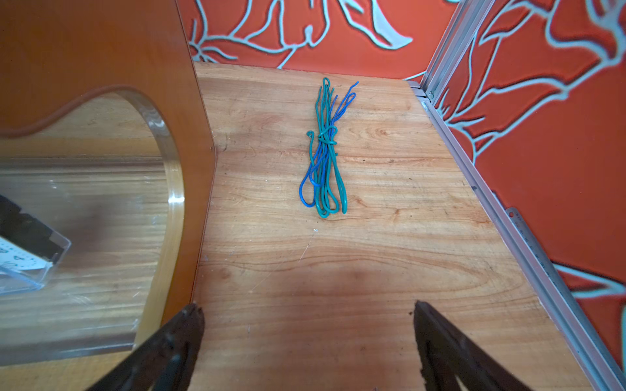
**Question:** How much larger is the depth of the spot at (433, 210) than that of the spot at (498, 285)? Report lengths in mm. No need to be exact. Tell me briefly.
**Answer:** About 44 mm further away.

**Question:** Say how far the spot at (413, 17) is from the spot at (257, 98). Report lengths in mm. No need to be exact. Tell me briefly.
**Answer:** Best guess: 309 mm.

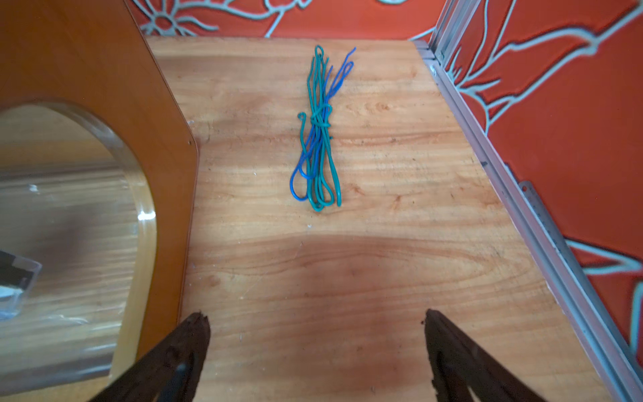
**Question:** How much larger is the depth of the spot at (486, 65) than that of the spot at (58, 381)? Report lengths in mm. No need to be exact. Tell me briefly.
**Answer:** About 201 mm further away.

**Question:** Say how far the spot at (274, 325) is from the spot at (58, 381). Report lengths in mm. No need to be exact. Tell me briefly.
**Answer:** Best guess: 129 mm.

